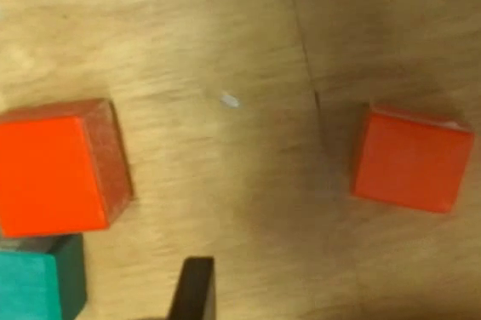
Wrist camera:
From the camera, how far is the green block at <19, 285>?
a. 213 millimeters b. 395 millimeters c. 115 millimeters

a

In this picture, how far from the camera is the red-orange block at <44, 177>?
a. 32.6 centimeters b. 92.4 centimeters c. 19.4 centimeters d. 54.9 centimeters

c

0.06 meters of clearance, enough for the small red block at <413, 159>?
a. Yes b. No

a

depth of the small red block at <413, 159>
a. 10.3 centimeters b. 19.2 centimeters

b

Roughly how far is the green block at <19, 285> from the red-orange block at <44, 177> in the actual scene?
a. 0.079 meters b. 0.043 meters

b

